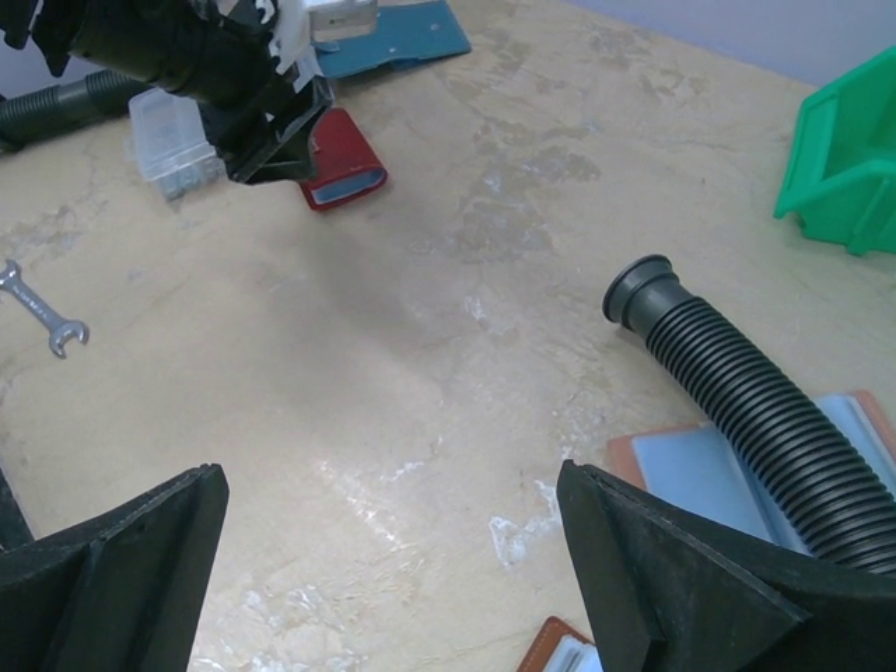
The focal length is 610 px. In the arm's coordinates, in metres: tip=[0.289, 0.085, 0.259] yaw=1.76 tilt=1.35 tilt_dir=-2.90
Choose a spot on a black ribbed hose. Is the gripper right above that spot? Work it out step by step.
Black ribbed hose: pixel (840, 507)
Where the gripper would land: (487, 649)
Offset right in the image ~ 0.177 m
Offset up in the image ~ 0.042 m
Image right, in the arm's axes = (cos(yaw), sin(yaw)) = (cos(1.76), sin(1.76)) = (-0.188, 0.982)
Image up, in the arm's axes = (-sin(yaw), cos(yaw)) = (-0.982, -0.188)
Move = offset right * image right + offset up * image up = 0.177 * (-0.188, 0.982) + 0.042 * (-0.982, -0.188) = (-0.075, 0.166) m
New position = tip + move = (0.289, 0.085) + (-0.075, 0.166) = (0.214, 0.251) m
Distance to move = sqrt((-0.075)**2 + 0.166**2) = 0.182 m
Lined up (within 0.02 m)? 0.182 >= 0.02, so no
